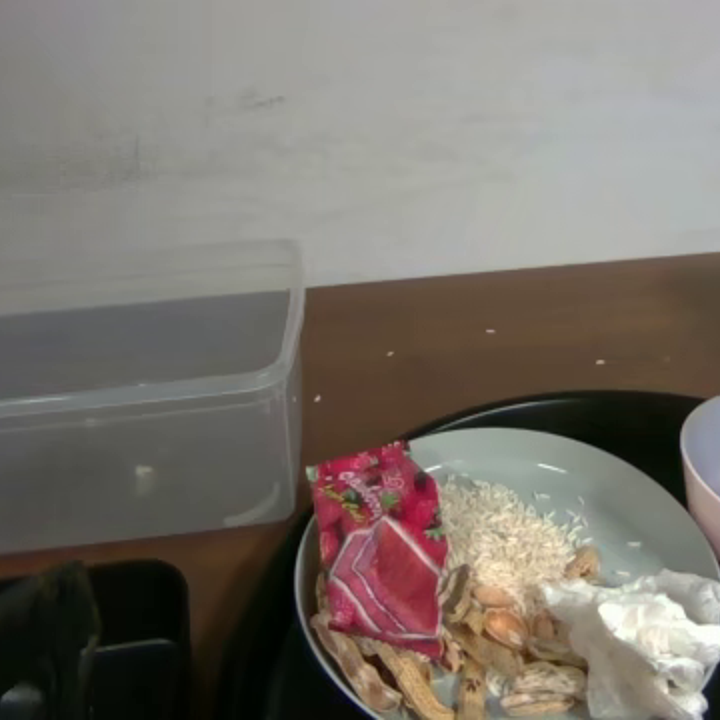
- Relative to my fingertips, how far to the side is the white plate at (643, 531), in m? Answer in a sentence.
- The side offset from the fingertips to the white plate works out to 0.113 m to the right.
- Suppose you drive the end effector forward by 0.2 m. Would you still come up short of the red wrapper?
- nope
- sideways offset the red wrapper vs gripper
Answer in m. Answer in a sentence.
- Measured sideways from the fingers, the position of the red wrapper is 0.017 m to the left.
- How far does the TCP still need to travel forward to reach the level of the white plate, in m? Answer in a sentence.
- The fingertips would draw level with the white plate after a forward move of 0.181 m.
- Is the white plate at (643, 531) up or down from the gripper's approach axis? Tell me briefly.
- It's down.
